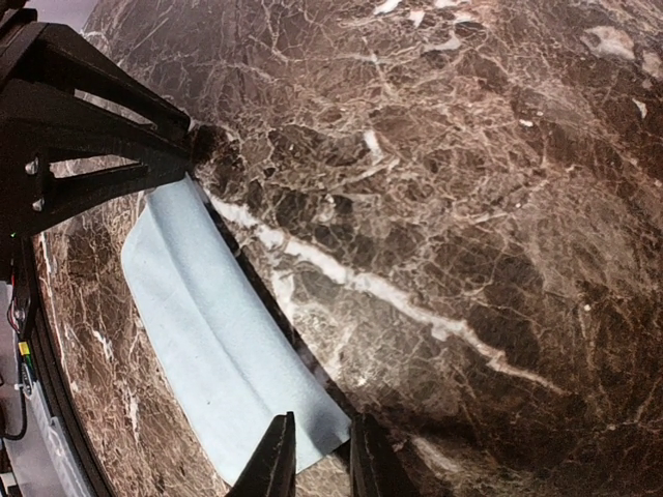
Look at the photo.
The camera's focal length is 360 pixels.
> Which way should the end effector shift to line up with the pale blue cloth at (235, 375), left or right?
Left.
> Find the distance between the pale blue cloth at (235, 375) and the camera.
0.121 meters.
